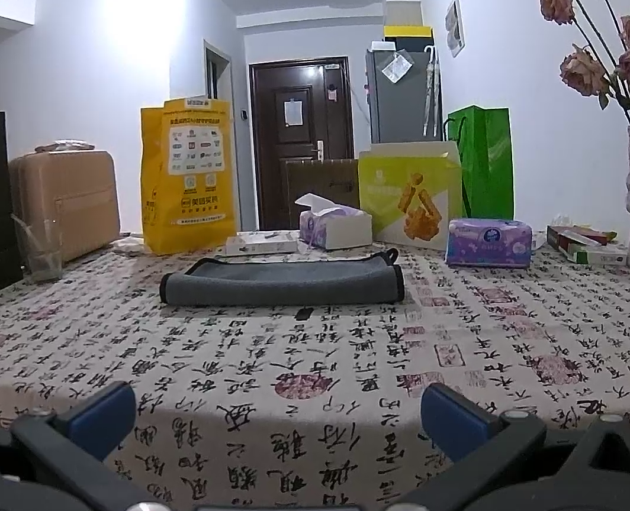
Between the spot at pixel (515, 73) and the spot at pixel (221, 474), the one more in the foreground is the spot at pixel (221, 474).
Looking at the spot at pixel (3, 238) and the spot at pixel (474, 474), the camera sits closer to the spot at pixel (474, 474).
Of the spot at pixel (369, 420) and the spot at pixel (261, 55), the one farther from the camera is the spot at pixel (261, 55).
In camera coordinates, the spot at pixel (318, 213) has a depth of 803 millimetres.
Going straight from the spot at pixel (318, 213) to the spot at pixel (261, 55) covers 4677 millimetres.
